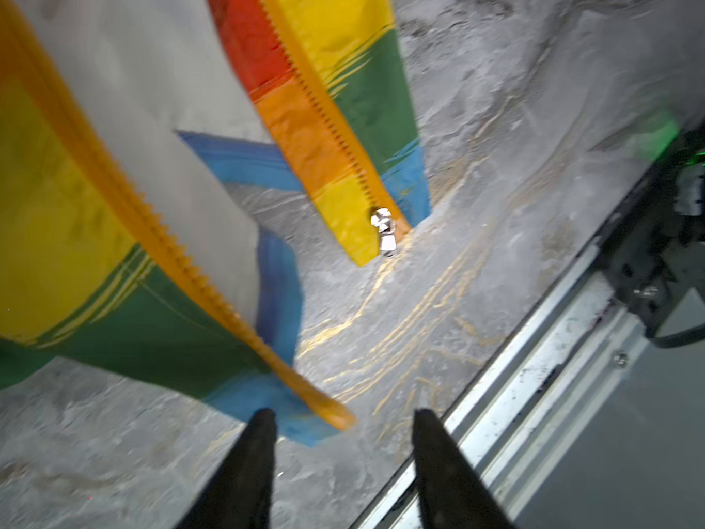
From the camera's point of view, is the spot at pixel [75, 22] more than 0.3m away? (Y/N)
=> N
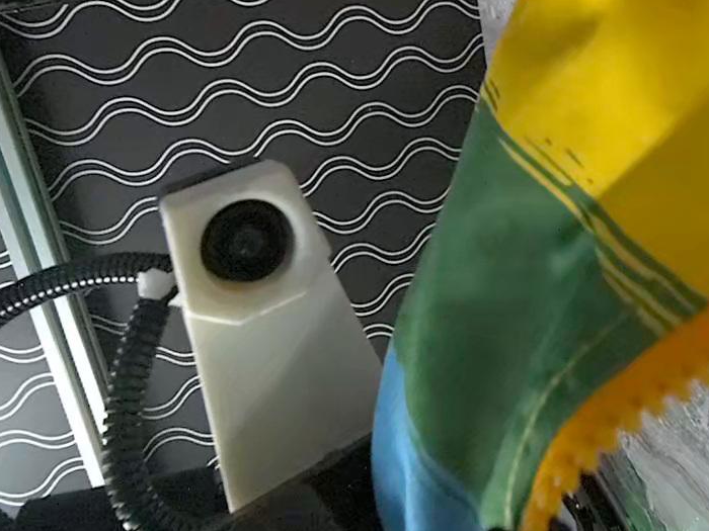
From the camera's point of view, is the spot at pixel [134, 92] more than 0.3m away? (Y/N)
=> Y
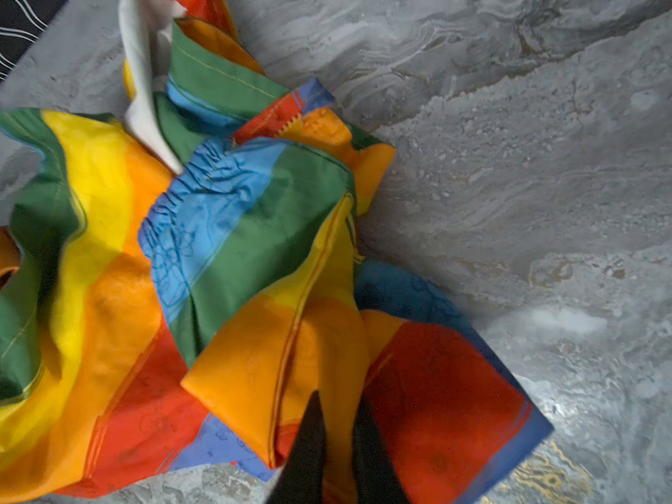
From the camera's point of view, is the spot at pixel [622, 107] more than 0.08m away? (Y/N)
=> Y
